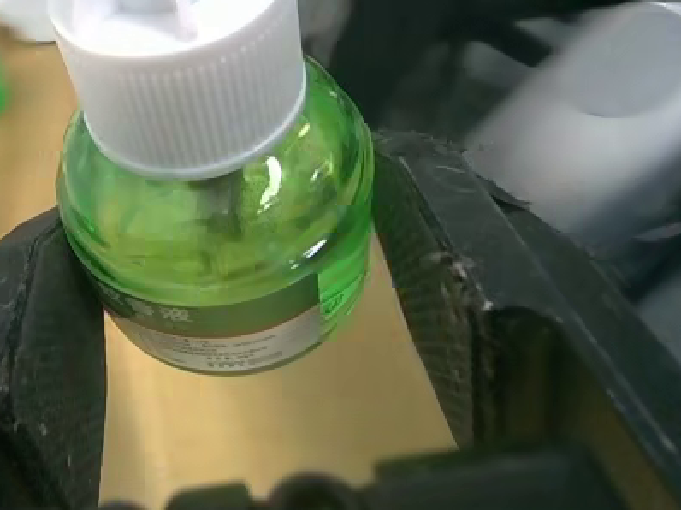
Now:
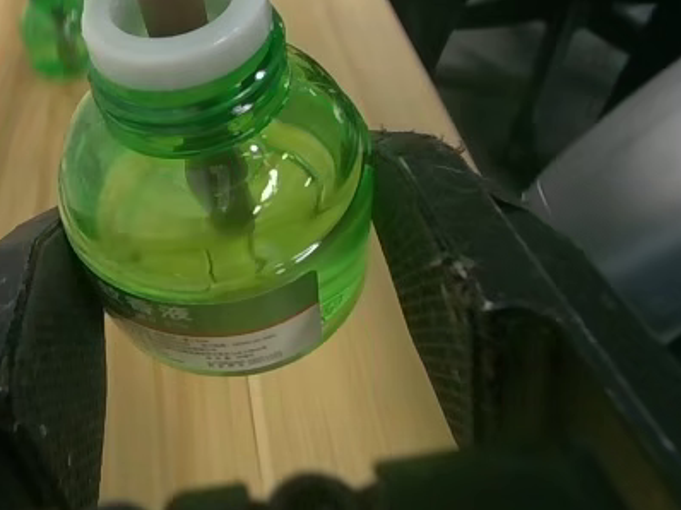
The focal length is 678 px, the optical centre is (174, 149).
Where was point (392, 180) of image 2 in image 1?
on the gripper
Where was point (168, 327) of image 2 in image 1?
on the gripper
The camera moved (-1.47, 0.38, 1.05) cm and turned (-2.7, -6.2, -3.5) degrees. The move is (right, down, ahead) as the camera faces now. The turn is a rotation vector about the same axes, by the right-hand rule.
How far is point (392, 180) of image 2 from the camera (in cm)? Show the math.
Same point in image 1: it moves with the camera, so can't triangulate
Depth by eye ~ 8.6 cm
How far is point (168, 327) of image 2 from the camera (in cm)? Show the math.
Same point in image 1: it moves with the camera, so can't triangulate
Depth by eye ~ 8.6 cm
